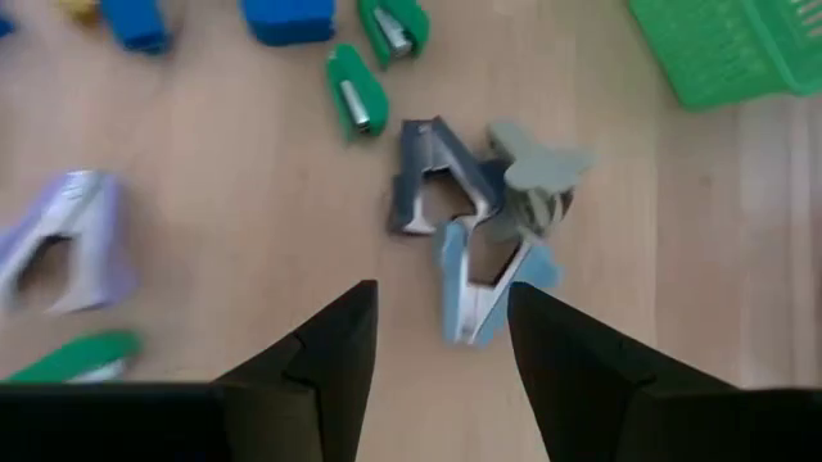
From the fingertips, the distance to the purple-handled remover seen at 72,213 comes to 15 centimeters.
